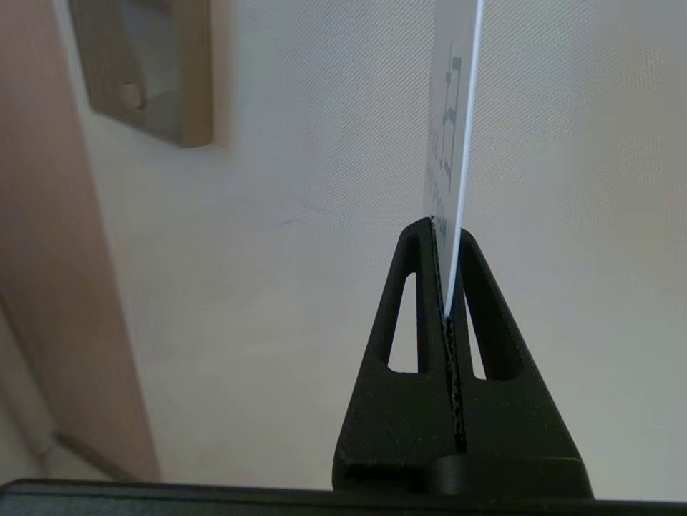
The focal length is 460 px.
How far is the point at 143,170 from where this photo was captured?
12.24 inches

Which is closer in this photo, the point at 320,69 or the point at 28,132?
the point at 320,69

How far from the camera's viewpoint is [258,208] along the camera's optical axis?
0.287 m

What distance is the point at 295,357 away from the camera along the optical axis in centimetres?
35.7

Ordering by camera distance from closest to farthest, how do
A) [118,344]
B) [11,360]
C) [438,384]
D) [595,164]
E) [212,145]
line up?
[438,384] → [595,164] → [212,145] → [118,344] → [11,360]

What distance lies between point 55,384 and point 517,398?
0.824 meters

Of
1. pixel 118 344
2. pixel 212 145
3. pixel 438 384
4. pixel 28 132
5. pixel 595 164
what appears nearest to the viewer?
pixel 438 384

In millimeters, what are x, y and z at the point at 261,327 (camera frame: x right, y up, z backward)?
(-61, -52, -355)

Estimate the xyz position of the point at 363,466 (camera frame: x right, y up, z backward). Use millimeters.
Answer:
(3, -30, -66)

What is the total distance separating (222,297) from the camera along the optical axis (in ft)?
1.163

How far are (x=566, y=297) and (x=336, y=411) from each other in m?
0.219

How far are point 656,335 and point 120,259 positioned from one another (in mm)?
374

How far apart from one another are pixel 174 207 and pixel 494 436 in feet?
0.955

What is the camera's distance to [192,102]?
9.74 inches

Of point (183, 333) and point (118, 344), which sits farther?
point (118, 344)

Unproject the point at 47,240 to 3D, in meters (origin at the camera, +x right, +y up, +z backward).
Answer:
(-0.290, 0.017, -0.484)

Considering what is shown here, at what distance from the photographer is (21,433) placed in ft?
2.611

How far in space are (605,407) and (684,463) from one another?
0.060 metres

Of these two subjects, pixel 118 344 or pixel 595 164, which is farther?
pixel 118 344

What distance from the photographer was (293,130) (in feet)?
0.803

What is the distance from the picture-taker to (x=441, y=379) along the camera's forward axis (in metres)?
0.081

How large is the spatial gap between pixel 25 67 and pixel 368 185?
0.931ft

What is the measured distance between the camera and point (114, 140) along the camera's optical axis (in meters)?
0.308
